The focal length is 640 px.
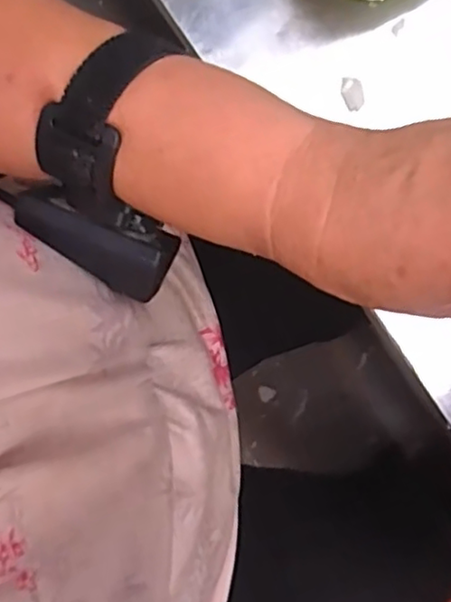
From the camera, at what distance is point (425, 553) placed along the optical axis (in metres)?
0.58

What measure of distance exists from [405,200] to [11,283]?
0.15m

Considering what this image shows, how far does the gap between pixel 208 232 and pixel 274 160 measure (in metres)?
0.04

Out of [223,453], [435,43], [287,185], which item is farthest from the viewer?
[223,453]

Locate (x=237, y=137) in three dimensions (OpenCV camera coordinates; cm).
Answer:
(0.5, -6.1, 23.0)

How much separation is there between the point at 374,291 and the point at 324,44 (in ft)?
0.41

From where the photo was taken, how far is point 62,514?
0.27 meters

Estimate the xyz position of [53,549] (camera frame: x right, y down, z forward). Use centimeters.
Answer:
(-6.4, 9.2, 26.2)

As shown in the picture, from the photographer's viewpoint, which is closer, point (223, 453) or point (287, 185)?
point (287, 185)

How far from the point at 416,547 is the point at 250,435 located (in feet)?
1.49

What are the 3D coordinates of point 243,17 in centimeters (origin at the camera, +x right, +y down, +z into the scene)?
(0.8, -12.8, 27.1)

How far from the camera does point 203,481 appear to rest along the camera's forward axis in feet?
1.33

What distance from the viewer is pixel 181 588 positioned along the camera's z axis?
16.01 inches

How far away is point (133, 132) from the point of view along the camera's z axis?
232mm

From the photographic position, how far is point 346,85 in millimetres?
264

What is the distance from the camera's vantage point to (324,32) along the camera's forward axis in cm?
27.4

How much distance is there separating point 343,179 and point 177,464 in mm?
236

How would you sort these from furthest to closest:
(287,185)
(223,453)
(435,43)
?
(223,453) > (435,43) > (287,185)

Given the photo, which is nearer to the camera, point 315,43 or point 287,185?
point 287,185

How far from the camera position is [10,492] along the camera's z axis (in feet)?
0.78

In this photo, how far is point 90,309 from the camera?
0.29 metres

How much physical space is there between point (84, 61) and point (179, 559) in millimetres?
286

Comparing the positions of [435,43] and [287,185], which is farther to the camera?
[435,43]
